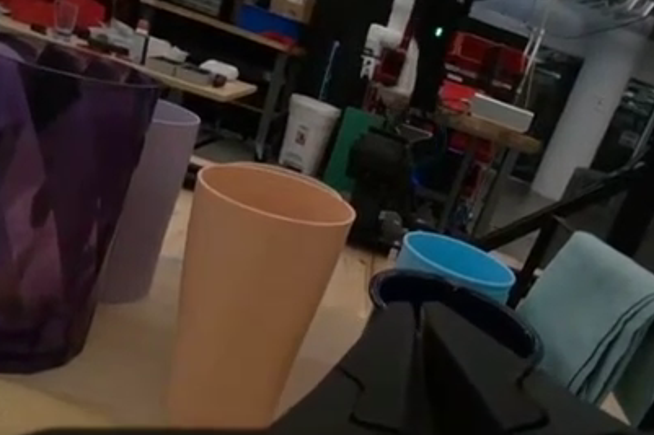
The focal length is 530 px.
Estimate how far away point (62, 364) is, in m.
0.286
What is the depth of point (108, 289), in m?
0.351
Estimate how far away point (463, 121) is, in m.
2.658
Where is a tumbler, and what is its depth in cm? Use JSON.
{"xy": [28, 186], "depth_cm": 24.3}
